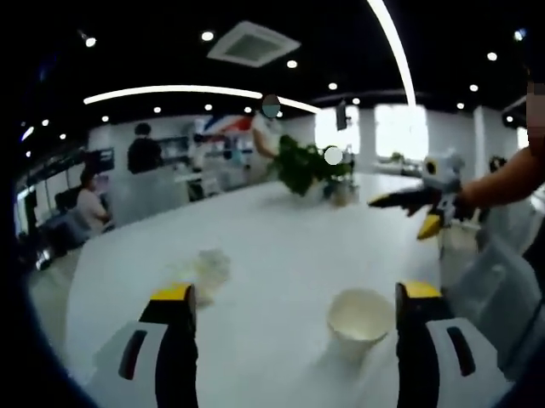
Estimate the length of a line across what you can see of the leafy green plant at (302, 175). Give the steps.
True size ~ 22.7 cm
Opposite edges: (292, 192), (318, 149)
Apparent size = sqrt((318 - 292)**2 + (192 - 149)**2) = 50 px
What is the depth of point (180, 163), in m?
4.188
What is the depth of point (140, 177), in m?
0.758
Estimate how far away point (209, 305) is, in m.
0.279
